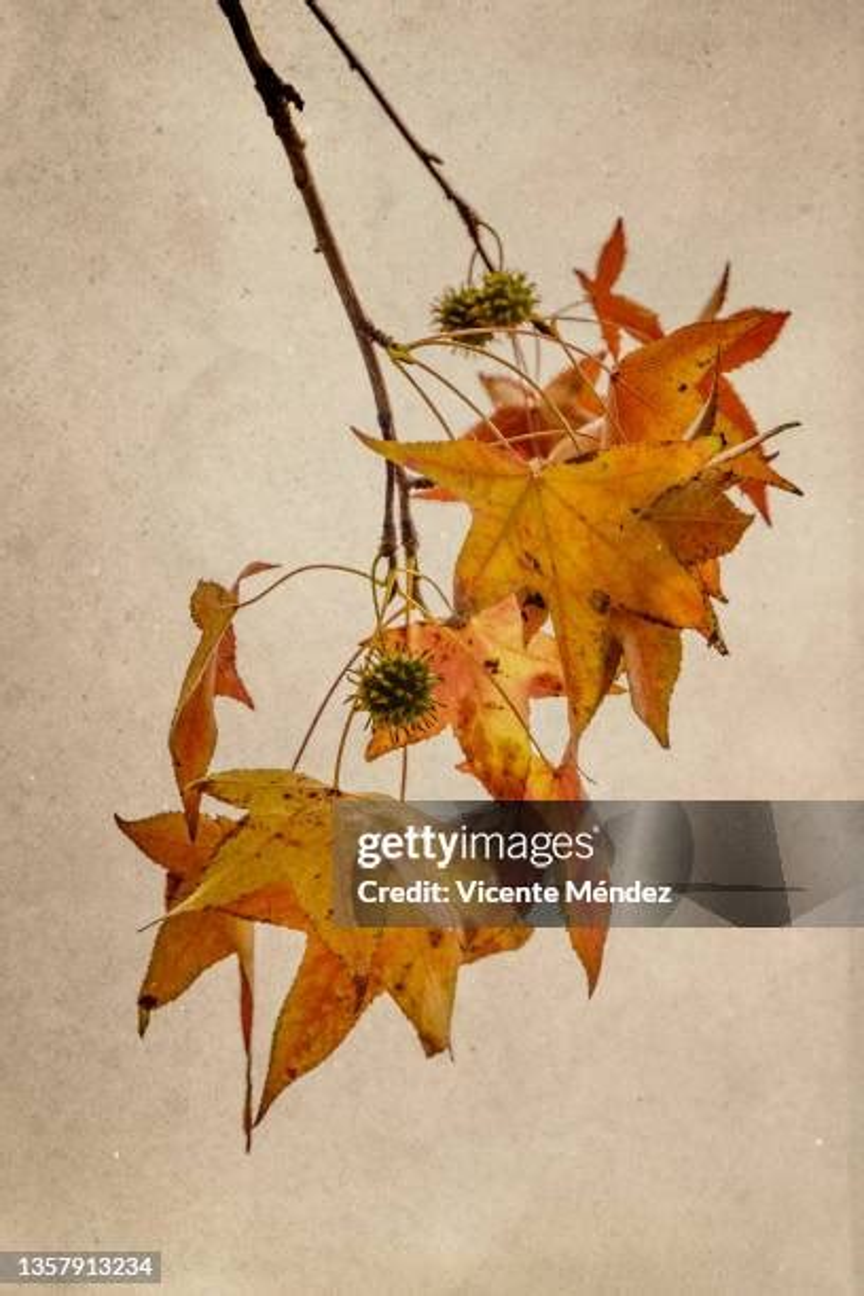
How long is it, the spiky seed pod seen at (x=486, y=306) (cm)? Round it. 4 cm
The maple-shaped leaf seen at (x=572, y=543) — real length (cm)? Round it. 11 cm
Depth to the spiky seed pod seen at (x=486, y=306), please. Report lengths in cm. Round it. 70 cm
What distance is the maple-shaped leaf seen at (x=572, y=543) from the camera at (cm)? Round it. 57 cm
